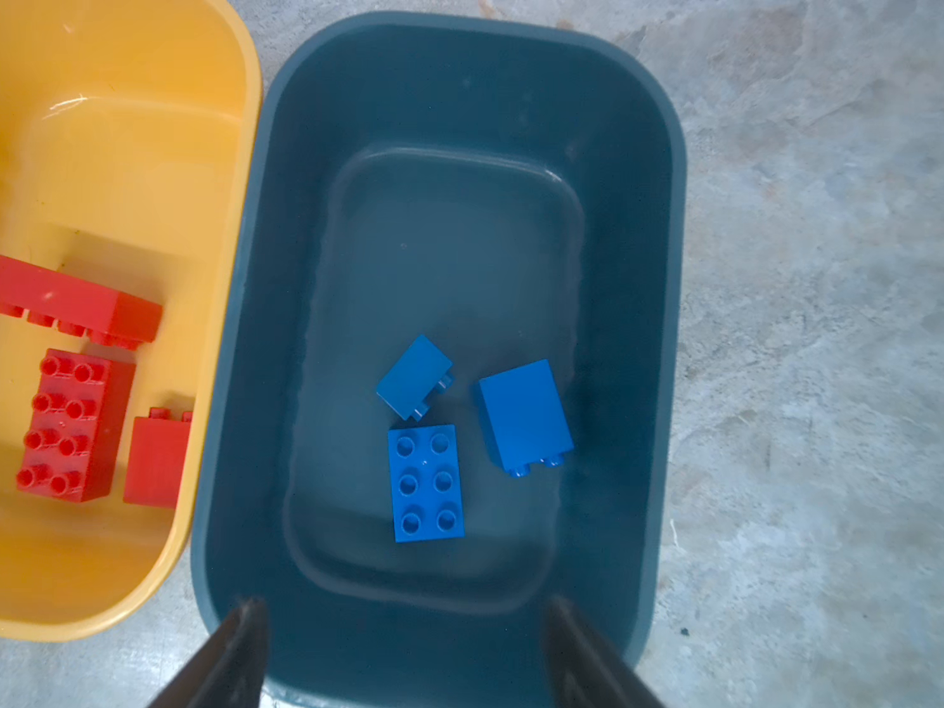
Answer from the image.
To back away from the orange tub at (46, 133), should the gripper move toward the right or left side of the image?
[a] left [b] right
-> [b] right
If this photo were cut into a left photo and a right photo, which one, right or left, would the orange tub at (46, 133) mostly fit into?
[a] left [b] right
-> [a] left
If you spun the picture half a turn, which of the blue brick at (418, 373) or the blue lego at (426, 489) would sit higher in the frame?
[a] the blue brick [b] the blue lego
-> [b] the blue lego
